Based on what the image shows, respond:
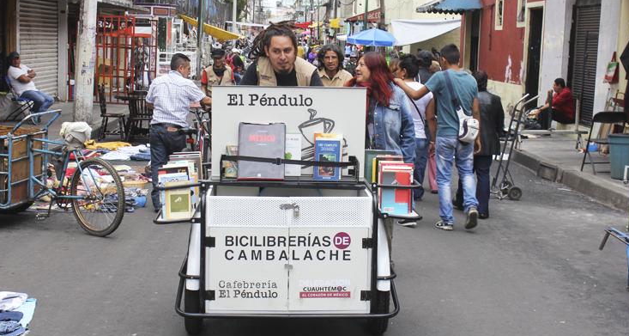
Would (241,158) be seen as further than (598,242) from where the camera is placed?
No

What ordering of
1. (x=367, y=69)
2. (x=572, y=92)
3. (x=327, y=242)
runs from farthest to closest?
(x=572, y=92)
(x=367, y=69)
(x=327, y=242)

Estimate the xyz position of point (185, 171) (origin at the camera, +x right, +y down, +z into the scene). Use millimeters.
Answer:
(-808, 22, 4266)

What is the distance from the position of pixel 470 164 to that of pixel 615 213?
252 cm

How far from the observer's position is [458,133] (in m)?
7.29

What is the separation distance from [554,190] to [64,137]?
7076 millimetres

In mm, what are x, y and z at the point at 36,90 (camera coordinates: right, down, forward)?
(-6337, -1760, 15489)

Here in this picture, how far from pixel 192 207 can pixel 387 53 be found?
98.1ft

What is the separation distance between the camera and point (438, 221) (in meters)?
7.84

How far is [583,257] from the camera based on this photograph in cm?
649

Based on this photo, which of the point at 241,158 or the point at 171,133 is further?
the point at 171,133

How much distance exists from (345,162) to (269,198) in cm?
54

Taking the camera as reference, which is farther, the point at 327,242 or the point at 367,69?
the point at 367,69

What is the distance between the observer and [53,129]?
45.7 feet

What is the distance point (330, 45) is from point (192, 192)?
491 centimetres

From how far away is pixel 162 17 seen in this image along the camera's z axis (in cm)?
3107

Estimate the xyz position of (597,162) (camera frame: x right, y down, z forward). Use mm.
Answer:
(4555, -83, 10927)

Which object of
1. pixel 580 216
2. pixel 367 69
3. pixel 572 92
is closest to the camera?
pixel 367 69

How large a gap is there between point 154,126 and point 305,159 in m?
4.42

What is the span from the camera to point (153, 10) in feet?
88.2

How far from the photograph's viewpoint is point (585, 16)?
607 inches

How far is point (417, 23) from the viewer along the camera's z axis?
26861mm

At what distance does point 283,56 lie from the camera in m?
4.87
